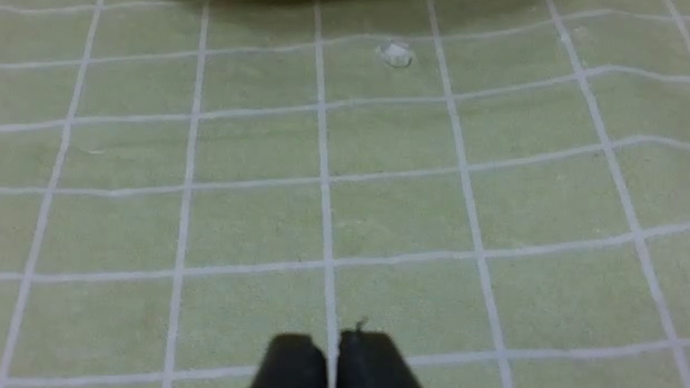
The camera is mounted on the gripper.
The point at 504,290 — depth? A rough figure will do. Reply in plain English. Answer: Along the camera's viewing axis, the point at 504,290 is 0.31 meters out.
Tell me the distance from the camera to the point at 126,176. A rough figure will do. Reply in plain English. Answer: The distance from the camera to the point at 126,176 is 0.35 meters.
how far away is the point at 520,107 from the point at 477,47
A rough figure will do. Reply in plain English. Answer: The segment joining the point at 477,47 and the point at 520,107 has a length of 0.04 meters.
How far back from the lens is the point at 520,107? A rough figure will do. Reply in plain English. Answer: The distance between the lens and the point at 520,107 is 0.37 meters.
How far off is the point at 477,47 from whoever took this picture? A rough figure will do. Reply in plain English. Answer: Seen from the camera, the point at 477,47 lies at a depth of 0.40 meters.
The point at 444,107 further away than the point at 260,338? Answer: yes
